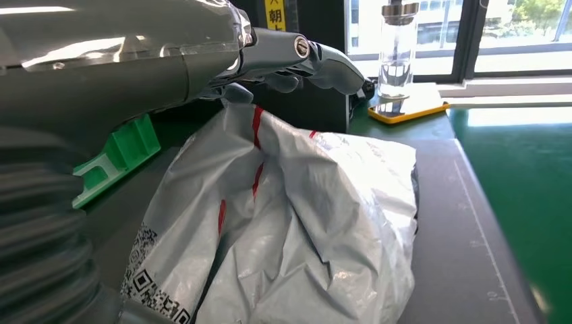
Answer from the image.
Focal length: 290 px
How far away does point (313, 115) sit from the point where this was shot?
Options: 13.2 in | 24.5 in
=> 13.2 in
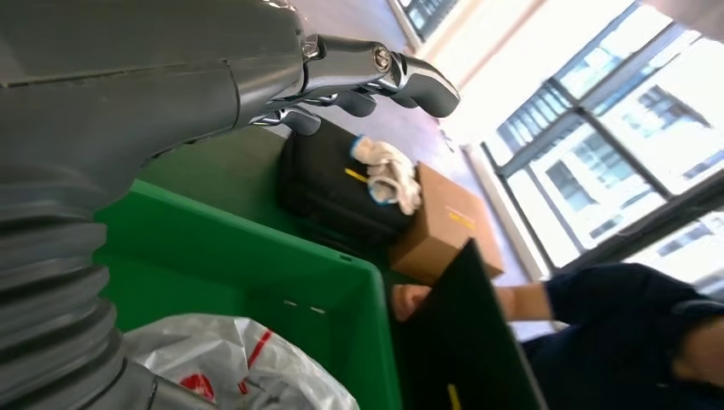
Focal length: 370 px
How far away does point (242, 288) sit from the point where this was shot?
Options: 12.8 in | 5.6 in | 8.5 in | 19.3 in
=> 19.3 in
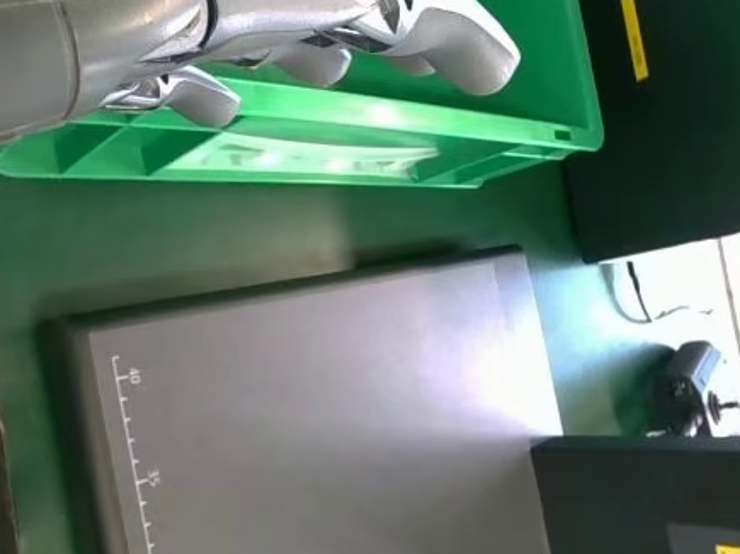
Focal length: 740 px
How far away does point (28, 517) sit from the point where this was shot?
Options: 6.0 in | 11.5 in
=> 11.5 in
